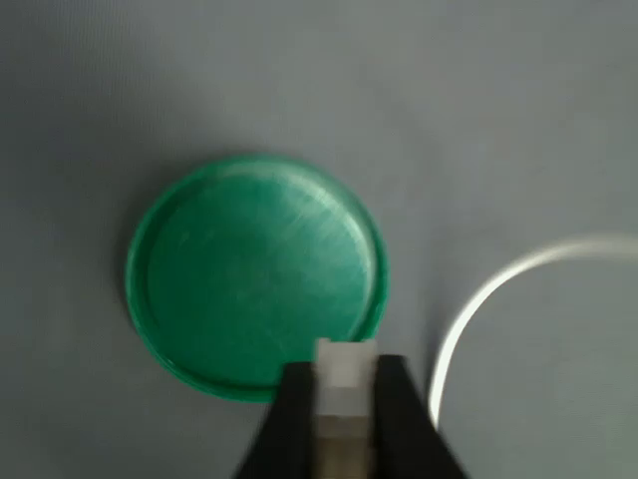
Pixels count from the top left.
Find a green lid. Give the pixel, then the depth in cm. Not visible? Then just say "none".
(253, 275), 20.6 cm
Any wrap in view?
no
